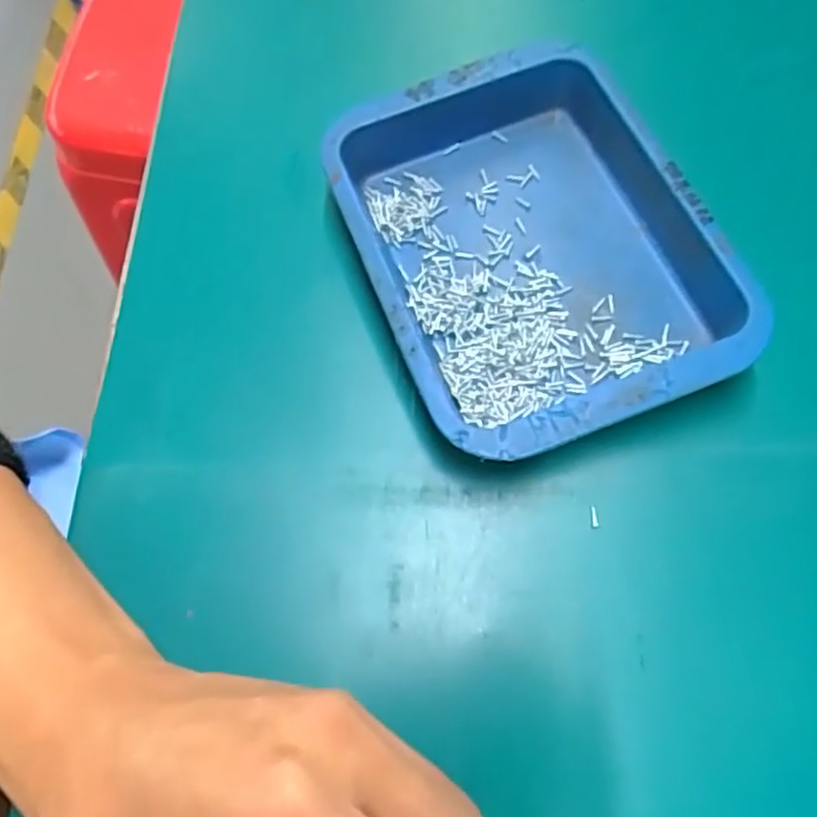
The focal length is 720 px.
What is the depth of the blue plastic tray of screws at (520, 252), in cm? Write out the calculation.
Edge pixels: (471, 63), (624, 420)
True size: about 14.4 cm
Size in pixels = sqrt((624 - 471)^2 + (420 - 63)^2) = 388 px
Distance = focal length * true size / size in pixels = 720 * 14.4 / 388 = 26.7 cm
